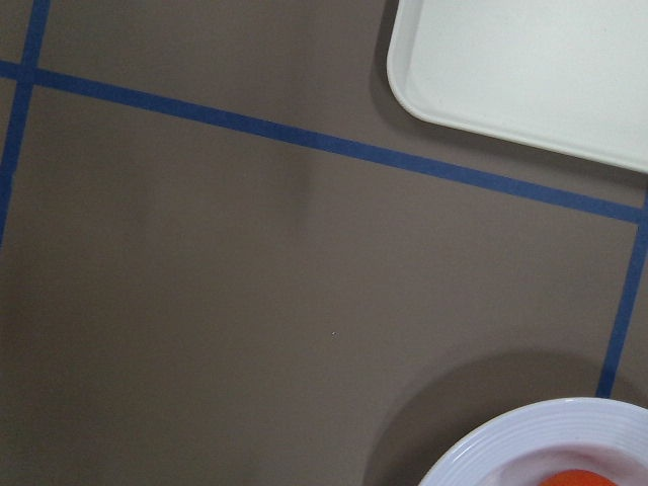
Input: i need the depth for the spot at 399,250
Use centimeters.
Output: 29.7 cm
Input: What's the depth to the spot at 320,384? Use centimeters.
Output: 29.8 cm
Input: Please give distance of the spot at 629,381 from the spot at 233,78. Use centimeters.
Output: 31.9 cm
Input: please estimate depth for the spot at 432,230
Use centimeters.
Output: 29.7 cm
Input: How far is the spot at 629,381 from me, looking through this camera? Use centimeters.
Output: 30.7 cm
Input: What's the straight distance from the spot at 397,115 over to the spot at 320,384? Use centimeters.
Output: 17.5 cm
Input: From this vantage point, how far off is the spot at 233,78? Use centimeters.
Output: 28.7 cm
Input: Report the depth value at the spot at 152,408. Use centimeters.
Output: 29.5 cm
